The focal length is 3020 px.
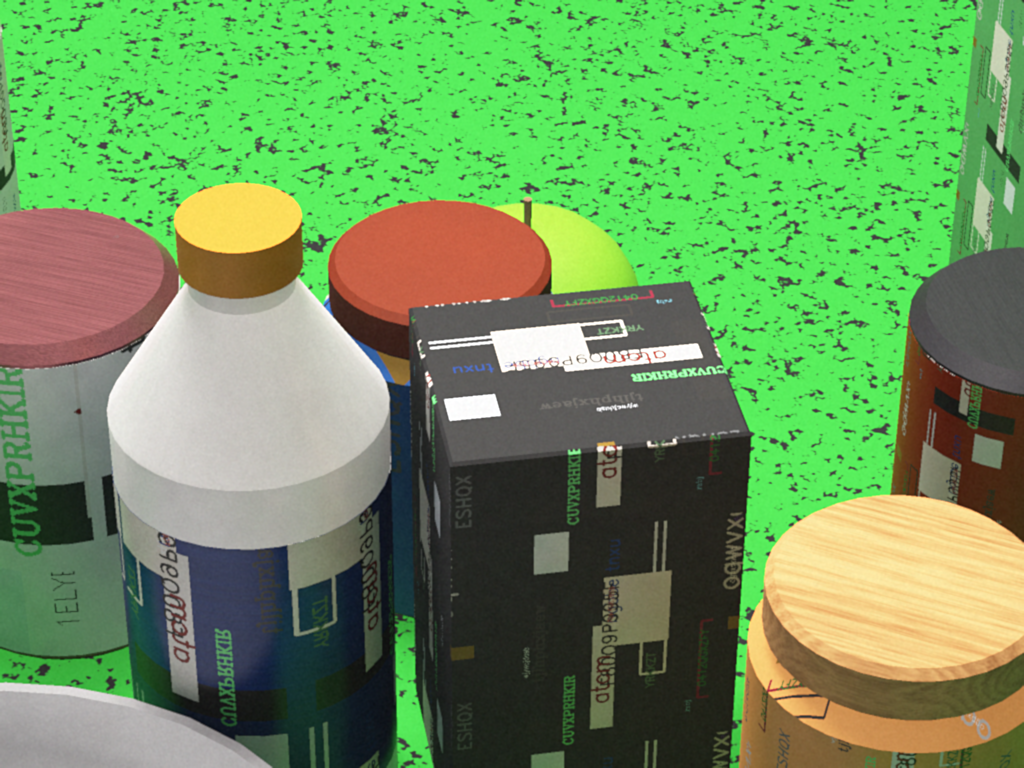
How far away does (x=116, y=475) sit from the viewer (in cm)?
74.2

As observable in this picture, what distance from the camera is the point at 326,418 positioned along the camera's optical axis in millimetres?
723

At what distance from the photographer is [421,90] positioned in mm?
1111

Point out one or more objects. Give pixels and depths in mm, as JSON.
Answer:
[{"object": "bottle", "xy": [257, 500], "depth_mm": 719}]

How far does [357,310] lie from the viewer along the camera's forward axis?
2.669 ft

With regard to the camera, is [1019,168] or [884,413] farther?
[884,413]

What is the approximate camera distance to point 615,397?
738 mm

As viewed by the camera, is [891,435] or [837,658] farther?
[891,435]

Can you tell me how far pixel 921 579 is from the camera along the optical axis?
66.0 cm

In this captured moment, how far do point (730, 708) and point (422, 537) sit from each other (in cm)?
9.2

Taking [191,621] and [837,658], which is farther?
[191,621]

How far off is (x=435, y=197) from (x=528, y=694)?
1.062 ft

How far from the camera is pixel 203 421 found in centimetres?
71.7

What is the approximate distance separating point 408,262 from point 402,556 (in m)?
0.085

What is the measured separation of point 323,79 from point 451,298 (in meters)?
0.321

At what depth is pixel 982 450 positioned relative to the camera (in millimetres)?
777

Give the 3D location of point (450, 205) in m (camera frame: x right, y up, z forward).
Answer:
(-0.017, 0.050, 0.850)

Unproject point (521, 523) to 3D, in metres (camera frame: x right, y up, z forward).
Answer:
(0.002, -0.034, 0.731)
